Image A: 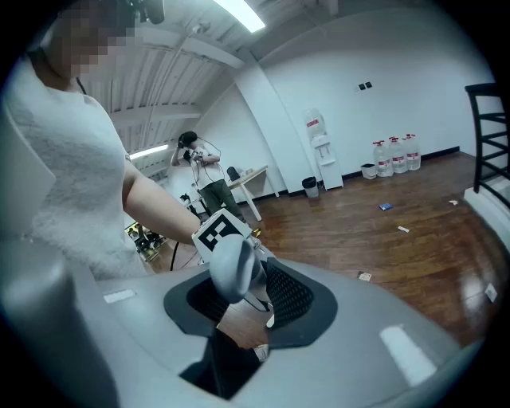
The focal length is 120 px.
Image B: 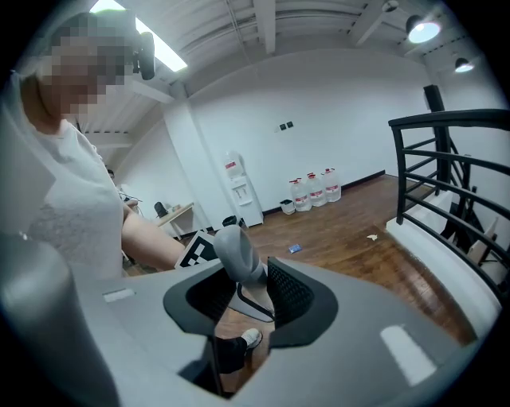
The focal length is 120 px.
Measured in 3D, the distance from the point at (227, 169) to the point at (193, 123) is 3 ft.
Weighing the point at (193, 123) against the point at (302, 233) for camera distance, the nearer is the point at (302, 233).
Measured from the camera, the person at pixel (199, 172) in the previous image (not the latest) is 5 ft away.
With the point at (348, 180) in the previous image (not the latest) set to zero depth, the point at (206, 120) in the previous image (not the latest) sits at 3 ft.
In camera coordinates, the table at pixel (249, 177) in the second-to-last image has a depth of 7 ft.
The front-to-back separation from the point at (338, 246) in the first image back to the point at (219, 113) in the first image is 5 ft.
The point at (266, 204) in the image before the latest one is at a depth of 8 ft.
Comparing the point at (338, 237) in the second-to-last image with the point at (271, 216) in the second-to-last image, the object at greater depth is the point at (271, 216) in the second-to-last image.
